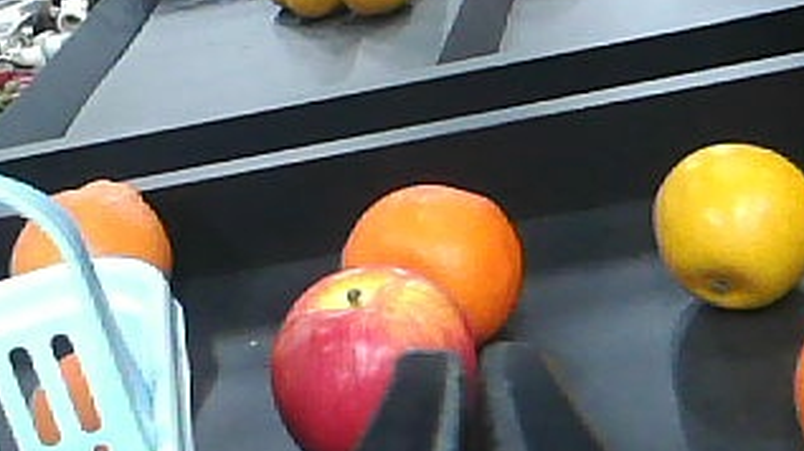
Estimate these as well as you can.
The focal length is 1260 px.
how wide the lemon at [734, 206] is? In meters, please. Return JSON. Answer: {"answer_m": 0.085}
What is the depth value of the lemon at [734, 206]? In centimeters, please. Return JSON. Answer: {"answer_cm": 61.7}
